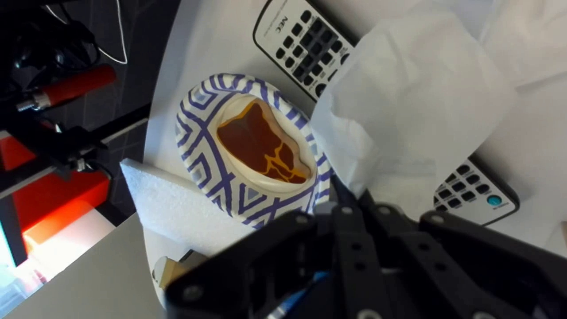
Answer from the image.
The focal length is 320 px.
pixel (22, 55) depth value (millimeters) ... 360
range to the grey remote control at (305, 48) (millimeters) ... 209
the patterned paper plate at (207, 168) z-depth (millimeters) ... 309
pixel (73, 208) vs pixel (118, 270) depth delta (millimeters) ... 321
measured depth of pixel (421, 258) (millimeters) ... 92
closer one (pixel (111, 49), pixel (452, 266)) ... pixel (452, 266)
